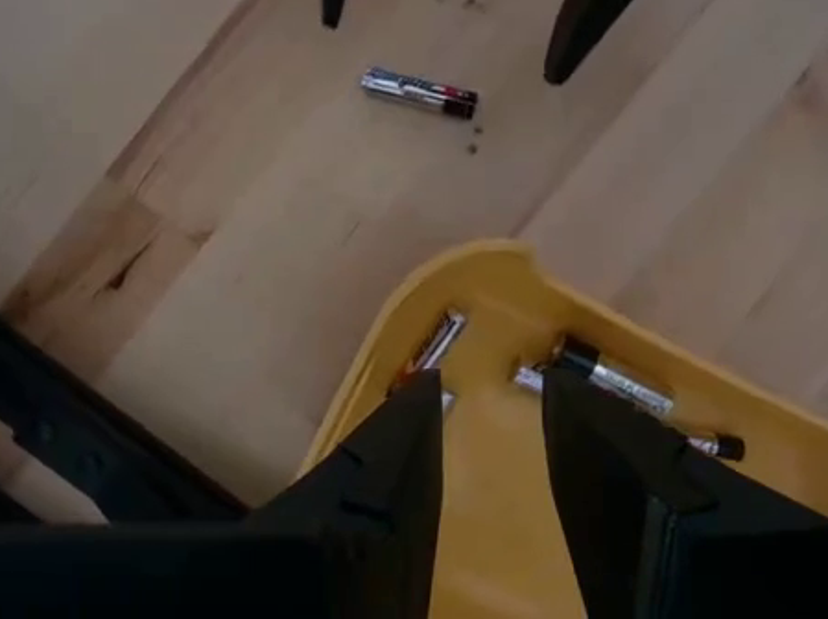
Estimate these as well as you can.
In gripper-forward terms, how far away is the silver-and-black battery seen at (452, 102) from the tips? 0.141 metres
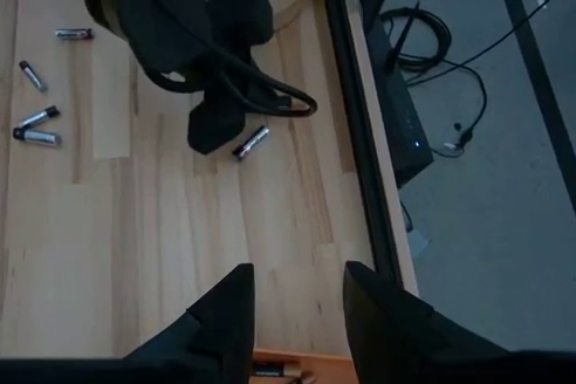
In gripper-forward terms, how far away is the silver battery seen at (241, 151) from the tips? 0.328 metres
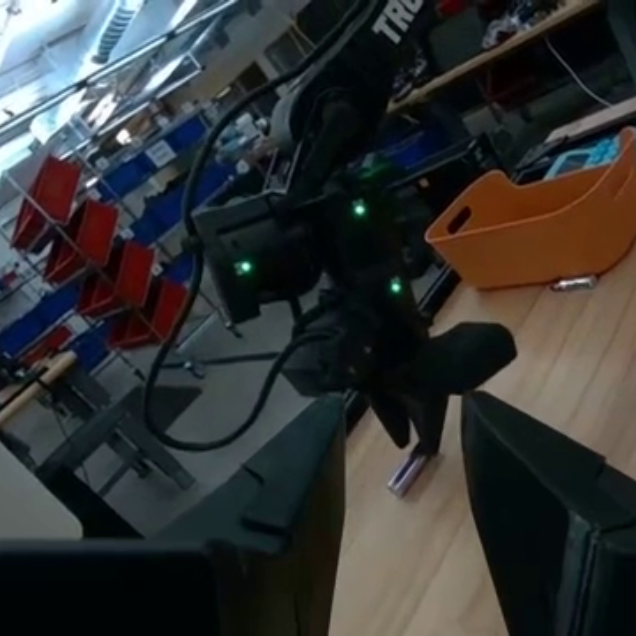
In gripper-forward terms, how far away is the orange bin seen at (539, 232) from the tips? 0.409 metres
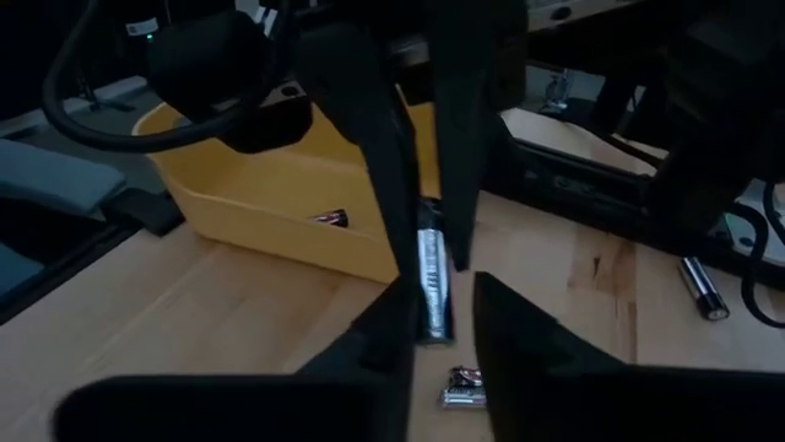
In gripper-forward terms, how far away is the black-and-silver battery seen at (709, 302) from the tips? 0.138 metres
